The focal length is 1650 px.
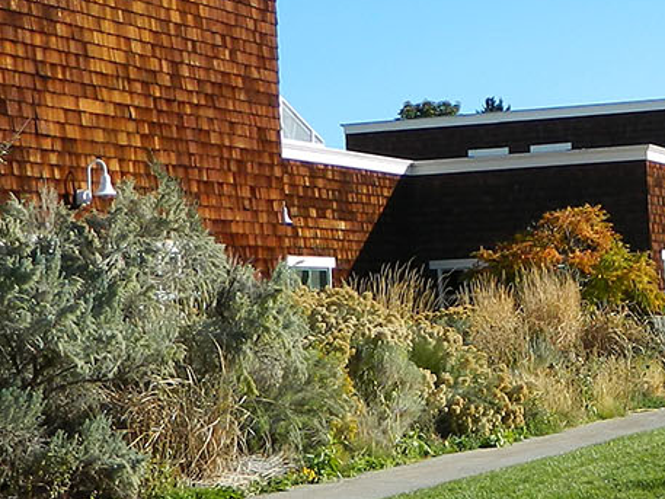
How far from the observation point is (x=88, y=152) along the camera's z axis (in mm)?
16802

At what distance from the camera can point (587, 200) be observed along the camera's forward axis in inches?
1053

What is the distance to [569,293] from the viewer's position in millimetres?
20702

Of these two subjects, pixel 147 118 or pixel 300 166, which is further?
pixel 300 166

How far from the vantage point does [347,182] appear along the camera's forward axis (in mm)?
24559

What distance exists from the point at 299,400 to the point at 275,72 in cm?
869

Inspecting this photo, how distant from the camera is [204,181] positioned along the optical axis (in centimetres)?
1909

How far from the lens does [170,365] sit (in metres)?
11.5

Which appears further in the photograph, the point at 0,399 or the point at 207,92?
the point at 207,92

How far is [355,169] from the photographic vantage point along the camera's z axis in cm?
2495

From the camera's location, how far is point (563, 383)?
17116mm

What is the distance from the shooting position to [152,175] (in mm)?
17918

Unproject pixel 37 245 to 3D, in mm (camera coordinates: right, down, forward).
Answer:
(-2073, -31, 11552)

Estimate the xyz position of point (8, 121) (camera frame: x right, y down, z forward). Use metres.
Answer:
(-3.06, -1.21, 15.50)

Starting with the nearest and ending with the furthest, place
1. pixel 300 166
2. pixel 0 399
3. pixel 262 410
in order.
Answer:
1. pixel 0 399
2. pixel 262 410
3. pixel 300 166

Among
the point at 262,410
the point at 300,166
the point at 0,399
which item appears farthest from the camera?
the point at 300,166

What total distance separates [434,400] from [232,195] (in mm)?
5651

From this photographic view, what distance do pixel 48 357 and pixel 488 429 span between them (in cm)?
555

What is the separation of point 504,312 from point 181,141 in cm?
414

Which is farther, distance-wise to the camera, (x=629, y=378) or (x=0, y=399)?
(x=629, y=378)

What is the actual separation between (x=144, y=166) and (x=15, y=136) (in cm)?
260

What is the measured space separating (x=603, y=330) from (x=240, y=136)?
17.1 feet

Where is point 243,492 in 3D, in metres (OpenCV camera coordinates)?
(-0.61, 1.65, 11.31)
